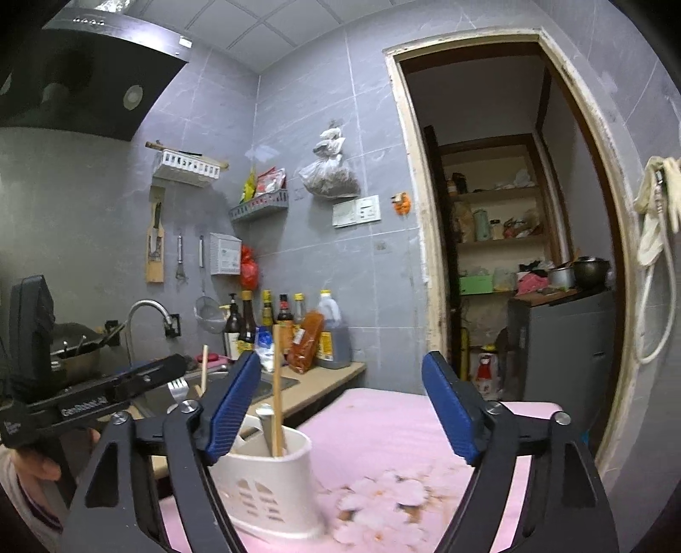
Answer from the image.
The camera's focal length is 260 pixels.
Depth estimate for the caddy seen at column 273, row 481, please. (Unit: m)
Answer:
0.163
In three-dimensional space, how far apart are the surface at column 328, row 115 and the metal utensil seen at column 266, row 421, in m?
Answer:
1.069
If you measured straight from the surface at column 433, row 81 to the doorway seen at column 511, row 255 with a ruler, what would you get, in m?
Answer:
1.464
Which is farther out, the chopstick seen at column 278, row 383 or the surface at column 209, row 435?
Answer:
chopstick seen at column 278, row 383
